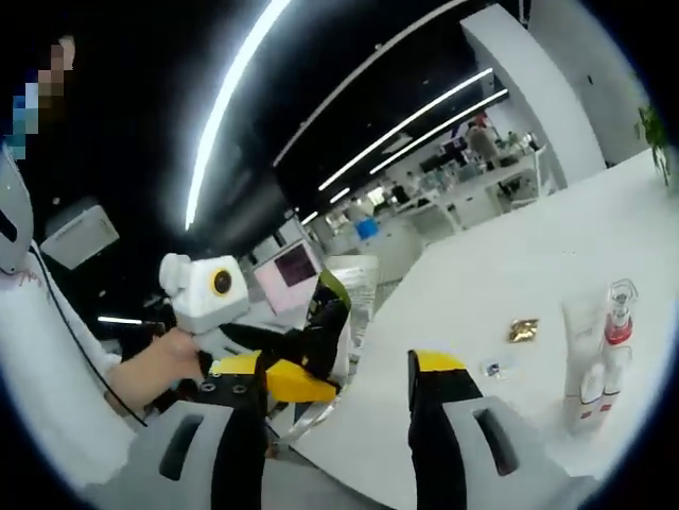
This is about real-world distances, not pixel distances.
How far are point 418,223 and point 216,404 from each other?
7.489 feet

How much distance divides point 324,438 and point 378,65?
3699 millimetres

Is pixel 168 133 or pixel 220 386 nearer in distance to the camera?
pixel 220 386

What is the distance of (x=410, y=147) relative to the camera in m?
4.926

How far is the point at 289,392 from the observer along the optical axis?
122mm

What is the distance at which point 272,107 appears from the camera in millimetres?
2312

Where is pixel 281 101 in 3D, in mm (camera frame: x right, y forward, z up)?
(-681, 2280, 1928)

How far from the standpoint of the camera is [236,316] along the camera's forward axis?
0.679 feet

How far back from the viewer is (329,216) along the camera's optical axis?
5.682 meters

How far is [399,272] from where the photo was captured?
2.959 metres

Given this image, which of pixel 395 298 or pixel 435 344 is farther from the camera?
pixel 395 298

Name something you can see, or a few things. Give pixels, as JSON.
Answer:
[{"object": "pump bottle", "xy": [613, 339]}]

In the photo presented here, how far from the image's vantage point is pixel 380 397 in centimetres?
39.5

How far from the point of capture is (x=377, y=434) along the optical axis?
0.302 meters

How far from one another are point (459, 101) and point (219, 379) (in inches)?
229.48

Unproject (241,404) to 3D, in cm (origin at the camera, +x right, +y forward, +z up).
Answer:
(-3.4, 6.3, -5.4)

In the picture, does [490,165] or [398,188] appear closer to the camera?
[490,165]

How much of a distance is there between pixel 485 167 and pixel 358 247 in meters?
2.865
